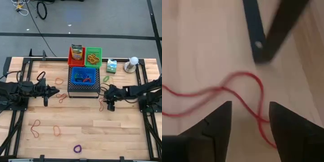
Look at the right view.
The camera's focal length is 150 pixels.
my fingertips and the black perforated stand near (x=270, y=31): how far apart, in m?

Around 0.054 m, I'd say.

